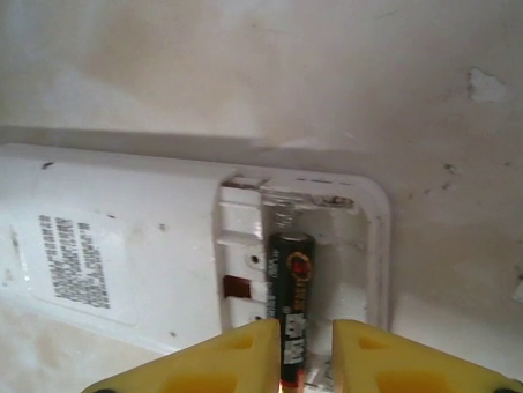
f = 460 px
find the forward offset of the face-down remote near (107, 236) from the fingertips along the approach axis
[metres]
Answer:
Approximately 0.03 m.
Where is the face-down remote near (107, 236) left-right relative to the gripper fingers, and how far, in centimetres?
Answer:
Left by 5 cm.
